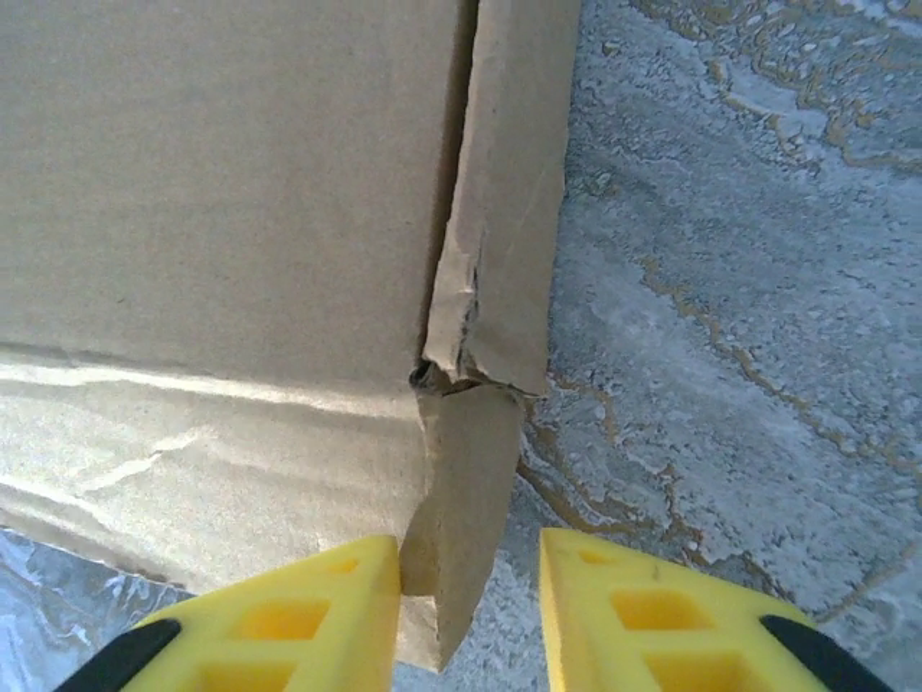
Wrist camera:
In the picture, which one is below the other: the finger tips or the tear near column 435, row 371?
the finger tips

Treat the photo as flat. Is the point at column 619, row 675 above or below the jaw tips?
below

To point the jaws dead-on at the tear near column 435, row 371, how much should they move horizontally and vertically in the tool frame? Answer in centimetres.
left 0.5 cm and up 3.1 cm

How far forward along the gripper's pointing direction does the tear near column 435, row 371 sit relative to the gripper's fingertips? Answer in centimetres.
0.9 cm

